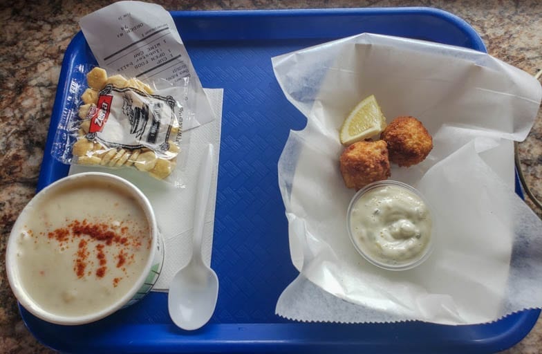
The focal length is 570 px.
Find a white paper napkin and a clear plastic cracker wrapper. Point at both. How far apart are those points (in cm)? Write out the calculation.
White paper napkin: pixel (180, 198), depth ≈ 43.6 cm
Clear plastic cracker wrapper: pixel (119, 124), depth ≈ 45.5 cm
Gap across the image ≈ 7.8 cm
Depth gap = 45.5 - 43.6 = 1.9 cm
Total distance = sqrt(gap across the image^2 + depth gap^2) = sqrt(7.8^2 + 1.9^2) = 8.0 cm
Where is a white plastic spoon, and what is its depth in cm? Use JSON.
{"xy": [196, 272], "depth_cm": 41.4}
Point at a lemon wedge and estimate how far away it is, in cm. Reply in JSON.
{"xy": [363, 122], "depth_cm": 44.2}
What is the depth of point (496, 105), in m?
0.428
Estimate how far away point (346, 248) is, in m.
0.425
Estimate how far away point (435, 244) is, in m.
0.421
